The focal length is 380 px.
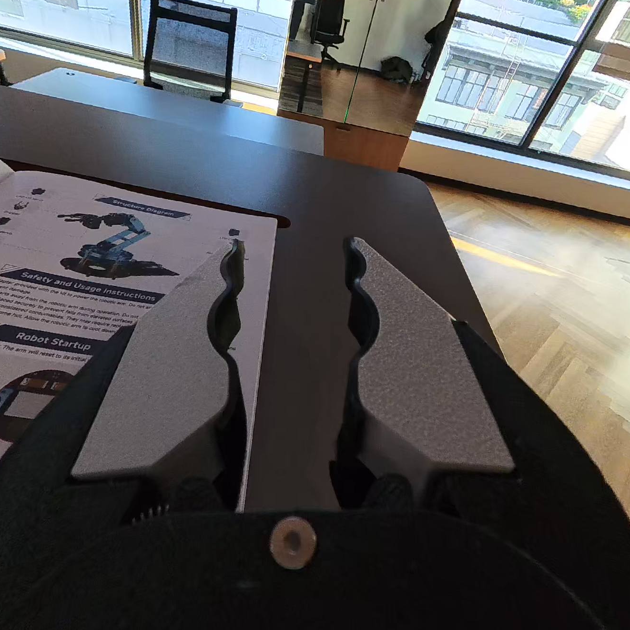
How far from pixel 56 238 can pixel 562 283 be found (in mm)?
2868

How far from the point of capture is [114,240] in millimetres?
251

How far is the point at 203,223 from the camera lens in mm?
289

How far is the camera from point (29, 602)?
4.8 centimetres

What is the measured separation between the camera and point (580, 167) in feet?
11.257

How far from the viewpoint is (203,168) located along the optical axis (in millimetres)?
355

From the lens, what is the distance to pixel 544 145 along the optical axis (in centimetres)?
330.9

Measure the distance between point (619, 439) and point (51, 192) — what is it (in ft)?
6.811

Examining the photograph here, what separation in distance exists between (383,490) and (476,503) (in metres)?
0.014

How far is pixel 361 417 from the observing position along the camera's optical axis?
7.4 centimetres

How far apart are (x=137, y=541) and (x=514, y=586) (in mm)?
47

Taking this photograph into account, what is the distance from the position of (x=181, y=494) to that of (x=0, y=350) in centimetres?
17.6

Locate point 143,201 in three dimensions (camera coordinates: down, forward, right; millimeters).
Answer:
(-91, 291, -138)

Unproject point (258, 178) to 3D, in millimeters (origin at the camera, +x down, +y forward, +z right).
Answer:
(-137, 365, -58)

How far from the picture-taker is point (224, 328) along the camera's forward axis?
0.102 m

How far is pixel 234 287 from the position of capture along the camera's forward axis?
4.94 inches

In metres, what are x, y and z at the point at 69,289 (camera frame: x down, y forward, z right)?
(-0.016, 0.214, -0.142)
